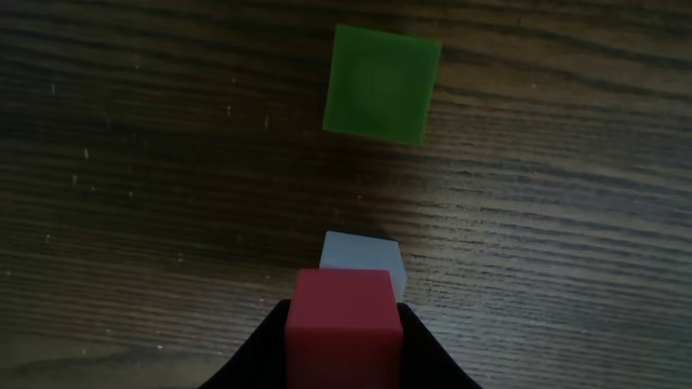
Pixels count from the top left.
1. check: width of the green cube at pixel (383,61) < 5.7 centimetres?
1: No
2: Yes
2
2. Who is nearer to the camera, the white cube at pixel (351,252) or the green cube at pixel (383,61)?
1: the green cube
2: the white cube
1
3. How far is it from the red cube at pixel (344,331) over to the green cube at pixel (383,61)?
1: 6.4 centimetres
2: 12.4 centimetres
1
